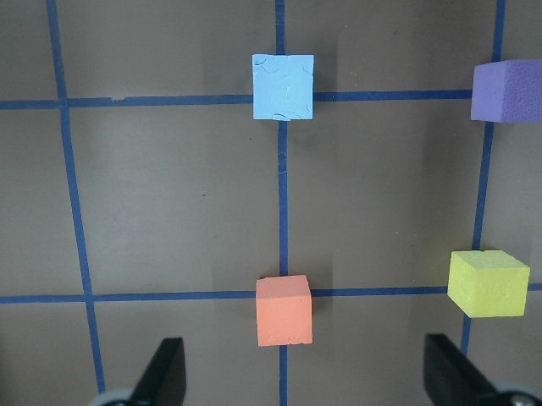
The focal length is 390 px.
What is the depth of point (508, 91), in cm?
38.1
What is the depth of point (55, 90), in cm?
43.6
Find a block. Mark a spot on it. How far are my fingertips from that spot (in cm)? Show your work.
Where the fingertips would meet: pixel (301, 344), depth ≈ 16.0 cm
Block: pixel (281, 76), depth ≈ 37.9 cm
Forward = object depth - fingertip depth = 37.9 - 16.0 = 21.9 cm
Right of the fingertips ≈ -0.3 cm
Down from the fingertips ≈ -18.0 cm
Total distance = √(forward² + right² + down²) = √(21.9² + (-0.3)² + (-18.0)²) = 28.3 cm
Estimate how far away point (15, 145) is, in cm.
45.0
